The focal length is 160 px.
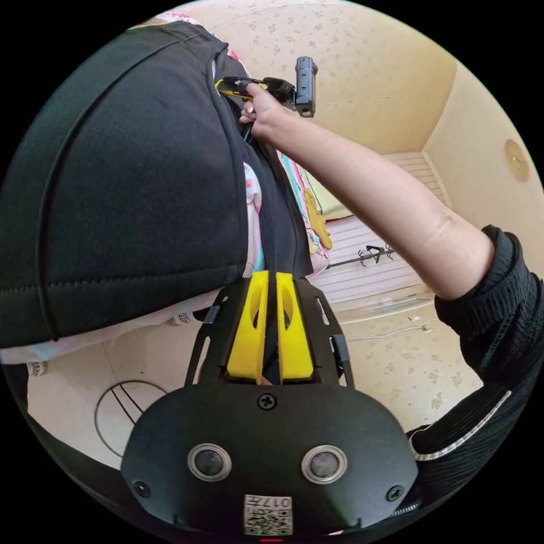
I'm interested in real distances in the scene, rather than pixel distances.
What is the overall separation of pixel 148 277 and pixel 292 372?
0.275 ft

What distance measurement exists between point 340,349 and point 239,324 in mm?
54

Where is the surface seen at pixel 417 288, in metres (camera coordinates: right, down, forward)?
(2.360, 0.173, 2.004)

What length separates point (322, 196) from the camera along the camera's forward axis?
1896mm

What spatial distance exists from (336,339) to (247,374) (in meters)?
0.047

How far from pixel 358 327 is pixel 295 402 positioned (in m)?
1.758

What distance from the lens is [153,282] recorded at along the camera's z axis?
0.072 metres

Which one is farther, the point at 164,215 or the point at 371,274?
the point at 371,274

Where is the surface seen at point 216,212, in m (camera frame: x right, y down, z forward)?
(-0.042, -0.048, 0.108)

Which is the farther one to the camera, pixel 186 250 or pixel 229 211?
pixel 229 211

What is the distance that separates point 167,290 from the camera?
0.267 feet

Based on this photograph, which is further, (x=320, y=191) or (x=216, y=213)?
(x=320, y=191)

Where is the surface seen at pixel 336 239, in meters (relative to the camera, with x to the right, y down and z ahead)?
(0.974, -0.595, 2.356)

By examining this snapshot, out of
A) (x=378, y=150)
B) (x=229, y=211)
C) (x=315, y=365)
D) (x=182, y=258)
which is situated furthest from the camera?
(x=378, y=150)

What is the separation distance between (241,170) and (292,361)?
0.513ft

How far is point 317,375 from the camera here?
0.197ft

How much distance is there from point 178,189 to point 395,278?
282.7 cm

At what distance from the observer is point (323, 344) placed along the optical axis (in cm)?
7.3

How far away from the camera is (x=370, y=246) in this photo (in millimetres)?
2086

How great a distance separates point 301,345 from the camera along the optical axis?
73 millimetres

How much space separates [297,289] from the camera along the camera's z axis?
107 mm

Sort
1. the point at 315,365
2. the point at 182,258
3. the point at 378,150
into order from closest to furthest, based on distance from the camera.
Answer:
1. the point at 315,365
2. the point at 182,258
3. the point at 378,150

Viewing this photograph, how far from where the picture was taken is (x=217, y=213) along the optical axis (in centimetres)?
10.9
